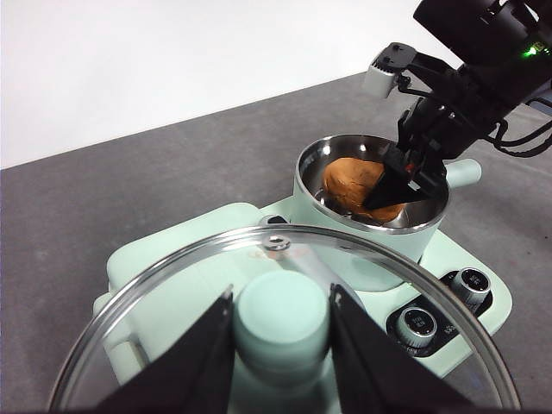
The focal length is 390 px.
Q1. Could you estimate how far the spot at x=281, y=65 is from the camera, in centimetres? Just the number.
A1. 77.7

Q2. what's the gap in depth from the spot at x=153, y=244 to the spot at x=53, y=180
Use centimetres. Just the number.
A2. 18.7

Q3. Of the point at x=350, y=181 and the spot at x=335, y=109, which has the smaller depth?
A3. point at x=350, y=181

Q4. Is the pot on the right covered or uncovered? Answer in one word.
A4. Uncovered

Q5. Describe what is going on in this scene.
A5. A pale green toy stove with round knobs sits on a dark grey surface, with a pot on top that holds an orange-brown item. A black robotic gripper reaches into the pot from the upper right. In the foreground, a clear round lid with a pale green knob is held by the gripper nearest the camera.

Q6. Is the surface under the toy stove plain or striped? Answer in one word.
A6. Plain

